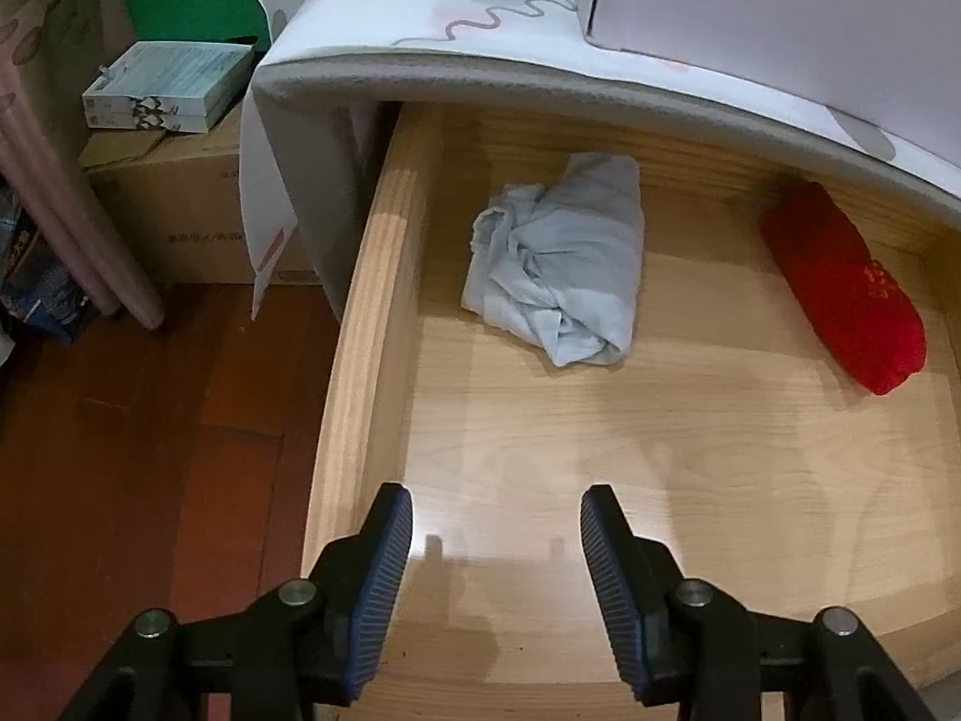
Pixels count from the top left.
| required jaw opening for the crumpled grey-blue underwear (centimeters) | 8.0 |
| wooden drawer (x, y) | (356,369) |
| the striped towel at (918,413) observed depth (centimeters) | not found |
